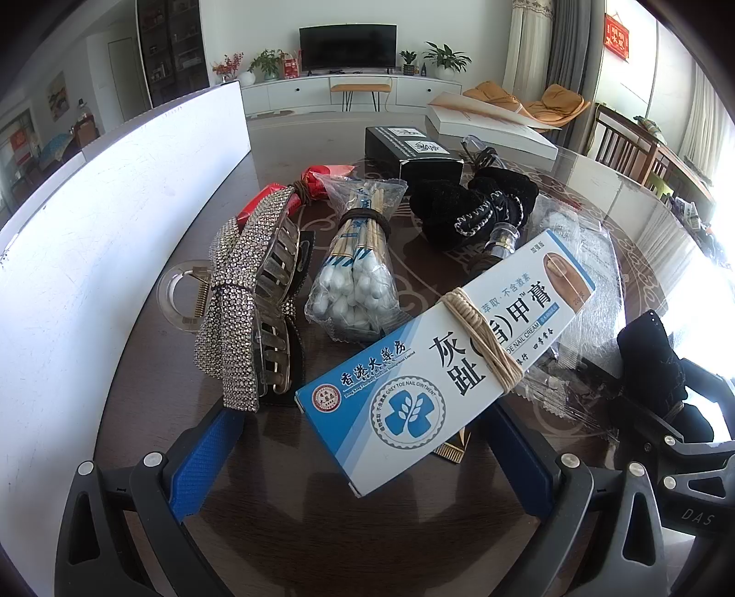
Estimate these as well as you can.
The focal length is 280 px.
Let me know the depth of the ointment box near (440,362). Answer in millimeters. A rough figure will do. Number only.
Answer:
91
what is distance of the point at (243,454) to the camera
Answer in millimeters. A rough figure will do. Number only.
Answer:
103
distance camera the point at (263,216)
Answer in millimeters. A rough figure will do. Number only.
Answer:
103
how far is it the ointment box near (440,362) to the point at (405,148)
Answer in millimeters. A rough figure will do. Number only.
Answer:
193
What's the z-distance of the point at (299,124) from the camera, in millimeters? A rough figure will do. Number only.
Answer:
365
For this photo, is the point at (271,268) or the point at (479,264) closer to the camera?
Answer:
point at (271,268)
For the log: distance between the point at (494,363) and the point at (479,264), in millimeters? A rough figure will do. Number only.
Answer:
66
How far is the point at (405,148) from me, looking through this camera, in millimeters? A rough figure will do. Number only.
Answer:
203
